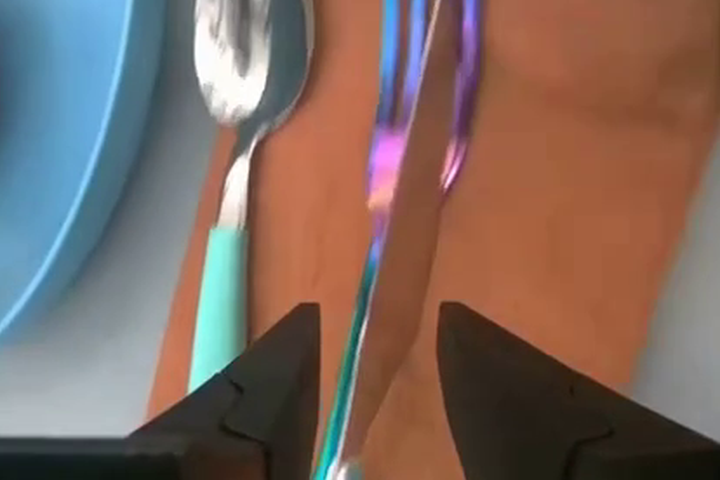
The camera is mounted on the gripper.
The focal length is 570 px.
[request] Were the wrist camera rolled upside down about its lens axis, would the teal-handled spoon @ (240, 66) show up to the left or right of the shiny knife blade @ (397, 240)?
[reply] right
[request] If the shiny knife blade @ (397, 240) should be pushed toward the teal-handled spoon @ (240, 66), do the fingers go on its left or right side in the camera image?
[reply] right
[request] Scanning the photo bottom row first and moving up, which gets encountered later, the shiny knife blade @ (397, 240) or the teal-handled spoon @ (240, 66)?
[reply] the teal-handled spoon
